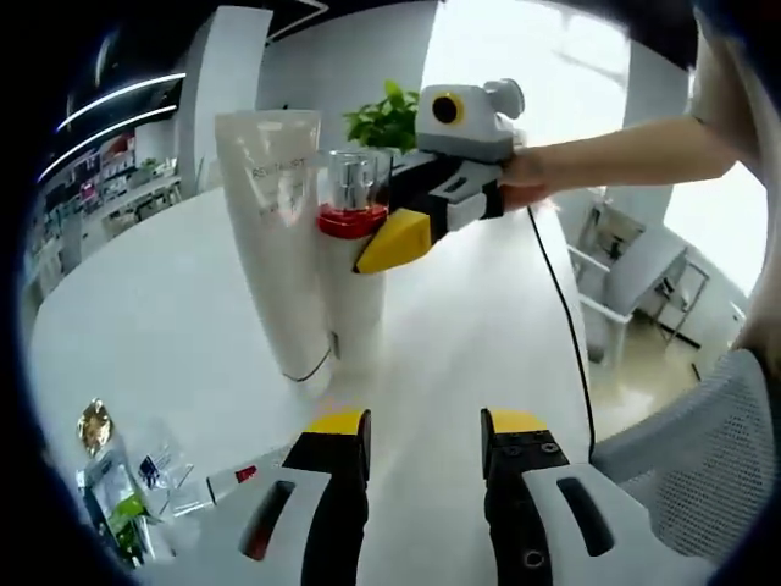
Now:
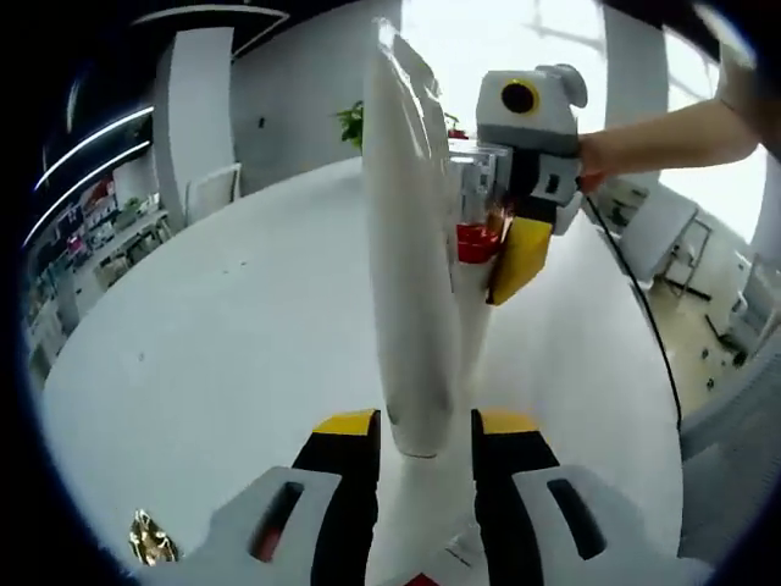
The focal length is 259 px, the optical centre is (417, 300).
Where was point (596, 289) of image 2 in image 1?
[536, 306]
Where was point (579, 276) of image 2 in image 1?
[522, 291]
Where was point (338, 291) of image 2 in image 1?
hidden
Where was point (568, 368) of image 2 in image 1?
[467, 366]
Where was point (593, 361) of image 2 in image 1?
[499, 367]
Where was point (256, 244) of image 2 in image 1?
hidden
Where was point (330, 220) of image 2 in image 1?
hidden
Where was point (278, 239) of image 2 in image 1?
hidden
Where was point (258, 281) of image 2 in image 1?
hidden
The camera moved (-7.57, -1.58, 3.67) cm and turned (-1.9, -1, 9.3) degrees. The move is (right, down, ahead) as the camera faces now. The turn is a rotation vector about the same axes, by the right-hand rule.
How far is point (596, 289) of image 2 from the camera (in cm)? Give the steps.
Match in image 1: (536, 306)
Lens distortion: too large to triangulate
Depth ≈ 29.5 cm
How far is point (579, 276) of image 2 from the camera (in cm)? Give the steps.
Match in image 1: (522, 291)
Lens distortion: too large to triangulate
Depth ≈ 31.9 cm
